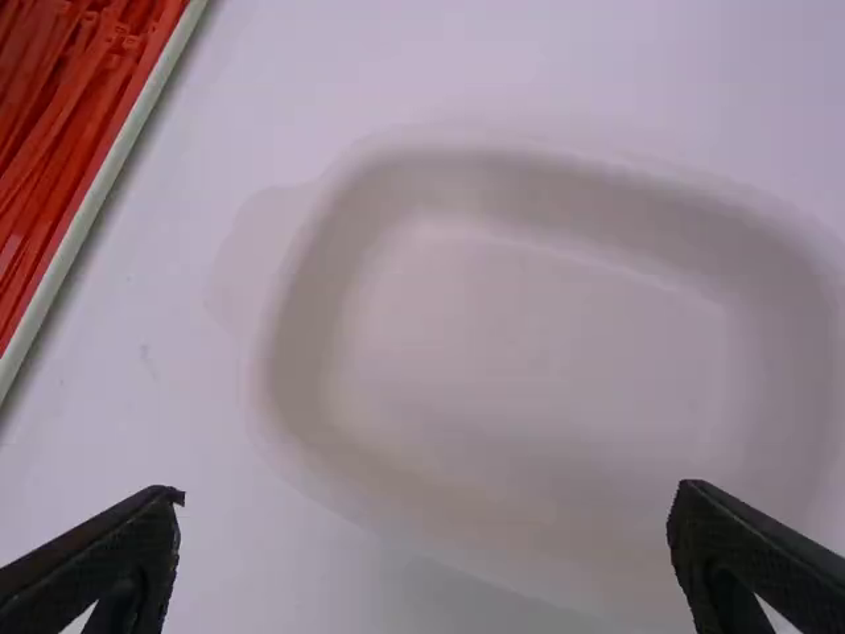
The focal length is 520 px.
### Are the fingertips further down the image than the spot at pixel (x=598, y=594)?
no

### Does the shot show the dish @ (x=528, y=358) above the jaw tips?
yes

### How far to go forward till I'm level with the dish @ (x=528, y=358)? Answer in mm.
106

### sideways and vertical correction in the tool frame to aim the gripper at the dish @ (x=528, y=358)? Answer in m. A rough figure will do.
0.04 to the right; 0.03 down

